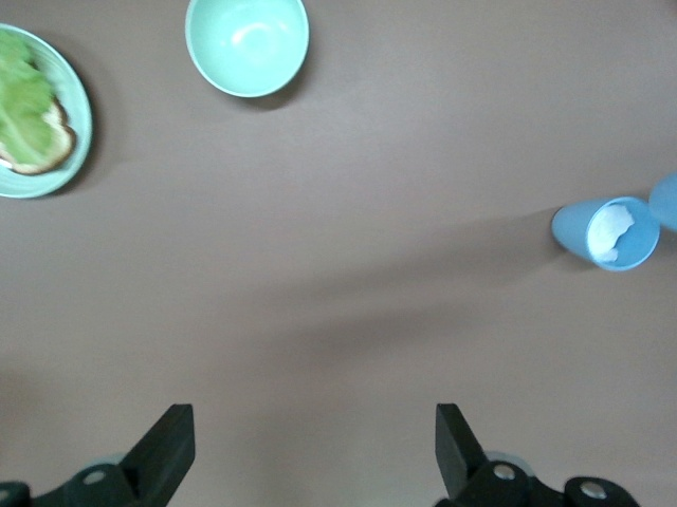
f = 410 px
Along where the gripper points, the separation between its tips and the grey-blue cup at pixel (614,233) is 0.31 metres.
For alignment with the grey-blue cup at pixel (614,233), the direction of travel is right.
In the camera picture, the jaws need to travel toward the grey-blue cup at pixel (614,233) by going up.
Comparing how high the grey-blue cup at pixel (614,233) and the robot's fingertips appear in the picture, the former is higher.
